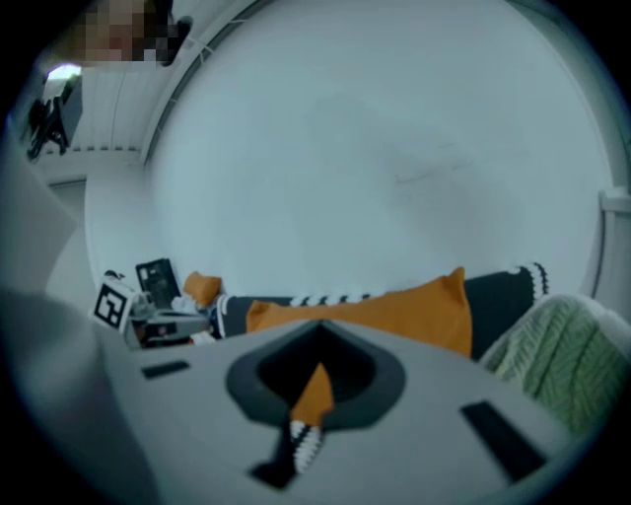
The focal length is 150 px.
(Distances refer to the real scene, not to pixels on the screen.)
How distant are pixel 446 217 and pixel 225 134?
94.3 cm

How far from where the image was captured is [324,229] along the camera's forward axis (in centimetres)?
43.9

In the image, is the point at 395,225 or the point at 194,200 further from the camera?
the point at 194,200

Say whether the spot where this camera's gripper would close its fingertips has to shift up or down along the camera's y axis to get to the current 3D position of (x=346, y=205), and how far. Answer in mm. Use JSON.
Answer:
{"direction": "up", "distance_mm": 171}

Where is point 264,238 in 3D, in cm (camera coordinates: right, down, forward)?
(-20.7, -3.8, 54.7)

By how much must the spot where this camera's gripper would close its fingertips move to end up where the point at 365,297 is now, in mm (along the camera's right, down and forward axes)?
(138, 86, 291)

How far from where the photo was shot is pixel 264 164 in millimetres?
483

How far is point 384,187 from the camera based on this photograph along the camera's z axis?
35.0 cm

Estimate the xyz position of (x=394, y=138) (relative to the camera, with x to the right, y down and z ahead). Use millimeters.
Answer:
(196, -284, 308)

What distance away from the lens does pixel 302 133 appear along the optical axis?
0.402 metres

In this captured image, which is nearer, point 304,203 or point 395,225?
point 395,225

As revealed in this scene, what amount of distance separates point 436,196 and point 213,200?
921mm

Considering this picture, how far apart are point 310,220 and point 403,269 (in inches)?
12.04

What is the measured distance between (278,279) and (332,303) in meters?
0.241

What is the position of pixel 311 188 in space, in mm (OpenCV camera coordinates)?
(-24, -180, 432)

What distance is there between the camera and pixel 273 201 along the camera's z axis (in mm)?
498

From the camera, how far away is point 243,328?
585 millimetres

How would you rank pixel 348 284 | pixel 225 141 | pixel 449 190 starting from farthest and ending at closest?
pixel 225 141 → pixel 348 284 → pixel 449 190

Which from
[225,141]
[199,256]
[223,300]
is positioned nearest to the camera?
[225,141]

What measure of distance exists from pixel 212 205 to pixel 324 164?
640 mm

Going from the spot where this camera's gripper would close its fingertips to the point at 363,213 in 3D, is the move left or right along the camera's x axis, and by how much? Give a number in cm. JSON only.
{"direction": "right", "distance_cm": 12.6}

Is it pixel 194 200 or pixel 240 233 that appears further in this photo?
pixel 194 200

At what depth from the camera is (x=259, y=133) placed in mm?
466

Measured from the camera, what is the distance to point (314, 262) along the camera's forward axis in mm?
474

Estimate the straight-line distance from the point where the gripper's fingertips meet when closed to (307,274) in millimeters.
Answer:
390

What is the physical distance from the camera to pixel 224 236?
661mm

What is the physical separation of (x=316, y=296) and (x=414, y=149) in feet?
1.677
